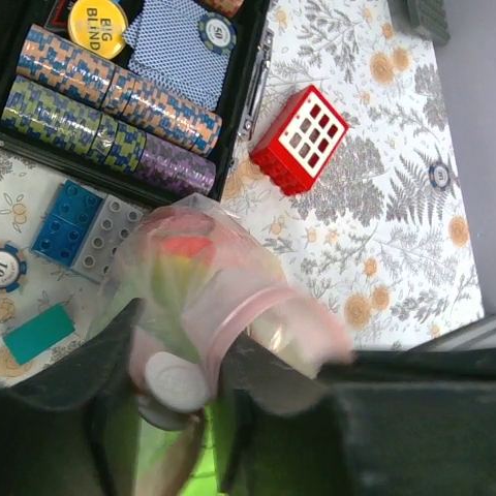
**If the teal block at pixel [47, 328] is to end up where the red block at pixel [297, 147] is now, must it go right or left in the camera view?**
right

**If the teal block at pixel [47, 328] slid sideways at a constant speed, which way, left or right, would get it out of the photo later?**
right

